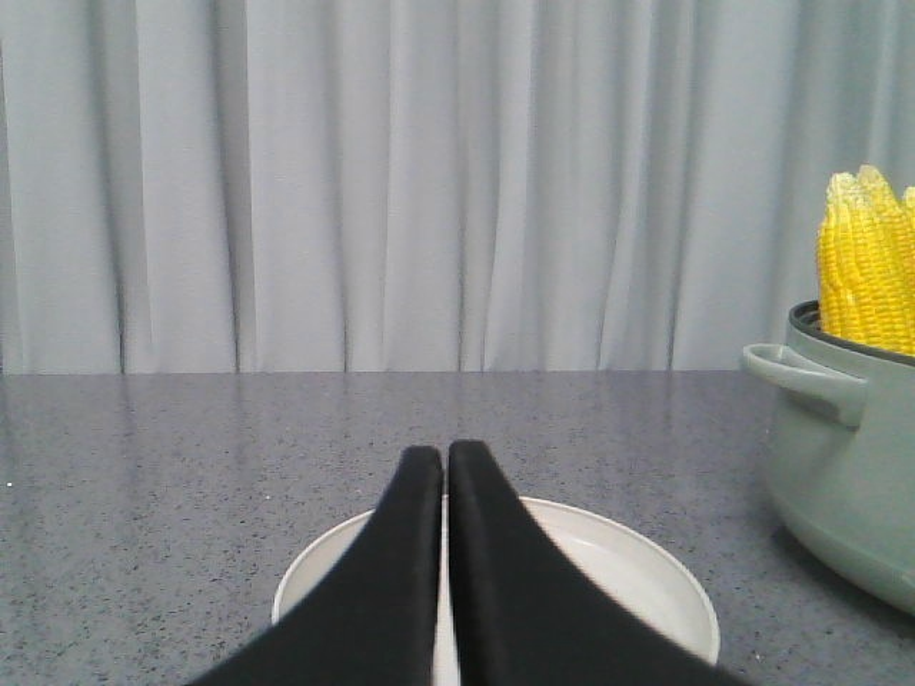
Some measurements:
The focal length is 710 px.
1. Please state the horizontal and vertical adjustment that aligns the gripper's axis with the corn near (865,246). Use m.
Right 0.248 meters; down 0.042 meters.
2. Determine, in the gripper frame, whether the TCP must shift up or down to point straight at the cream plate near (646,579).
Down.
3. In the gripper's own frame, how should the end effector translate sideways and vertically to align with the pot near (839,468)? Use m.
Right 0.203 meters; down 0.131 meters.
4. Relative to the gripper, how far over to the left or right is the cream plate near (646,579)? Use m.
Right 0.107 meters.
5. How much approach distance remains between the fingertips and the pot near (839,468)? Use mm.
199 millimeters.
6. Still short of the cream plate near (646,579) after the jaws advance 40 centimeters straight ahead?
No.
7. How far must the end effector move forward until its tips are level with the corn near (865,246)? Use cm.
28.9 centimeters.
